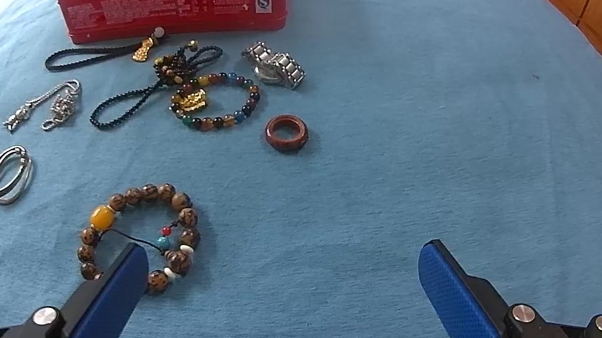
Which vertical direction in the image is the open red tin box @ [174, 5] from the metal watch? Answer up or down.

up

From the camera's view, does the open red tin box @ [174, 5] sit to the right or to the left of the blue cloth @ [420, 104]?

left

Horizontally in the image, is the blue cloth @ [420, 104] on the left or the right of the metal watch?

right

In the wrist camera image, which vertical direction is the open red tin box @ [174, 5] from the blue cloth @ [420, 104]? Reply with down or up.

up

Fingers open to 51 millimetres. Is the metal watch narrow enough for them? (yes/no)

yes

